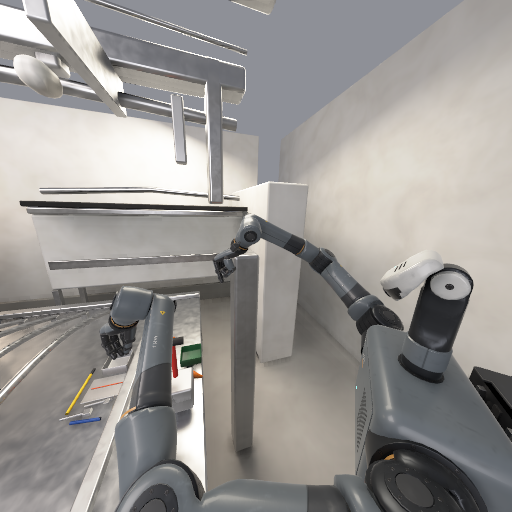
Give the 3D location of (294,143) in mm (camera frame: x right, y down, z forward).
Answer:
(670, -1959, 3188)

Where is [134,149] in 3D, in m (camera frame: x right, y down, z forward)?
(-1.696, -1.486, 2.556)

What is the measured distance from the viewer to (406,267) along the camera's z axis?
31.1 centimetres

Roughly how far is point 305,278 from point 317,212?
1.09 metres

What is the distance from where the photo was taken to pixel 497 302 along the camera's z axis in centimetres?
109.5

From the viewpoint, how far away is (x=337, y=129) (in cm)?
222.9

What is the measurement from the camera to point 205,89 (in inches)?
43.13

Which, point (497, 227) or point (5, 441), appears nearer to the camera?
point (5, 441)

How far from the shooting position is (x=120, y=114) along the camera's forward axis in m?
1.10

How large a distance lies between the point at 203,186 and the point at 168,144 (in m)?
0.72

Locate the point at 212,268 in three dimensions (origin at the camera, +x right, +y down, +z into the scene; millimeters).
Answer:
(-609, 175, 2564)

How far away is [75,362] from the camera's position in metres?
1.17

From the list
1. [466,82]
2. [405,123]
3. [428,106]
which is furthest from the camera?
[405,123]

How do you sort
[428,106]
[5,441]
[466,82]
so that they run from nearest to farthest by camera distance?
[5,441], [466,82], [428,106]

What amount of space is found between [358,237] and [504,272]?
1.05 metres

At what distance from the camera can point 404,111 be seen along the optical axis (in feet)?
4.98

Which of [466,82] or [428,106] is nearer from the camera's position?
[466,82]

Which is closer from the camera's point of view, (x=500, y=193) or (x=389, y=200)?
(x=500, y=193)

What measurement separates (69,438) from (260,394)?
4.419 feet

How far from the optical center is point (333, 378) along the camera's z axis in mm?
1893

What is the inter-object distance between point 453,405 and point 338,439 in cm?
163.3

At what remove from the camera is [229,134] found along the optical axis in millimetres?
2858

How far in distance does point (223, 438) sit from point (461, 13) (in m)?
3.33
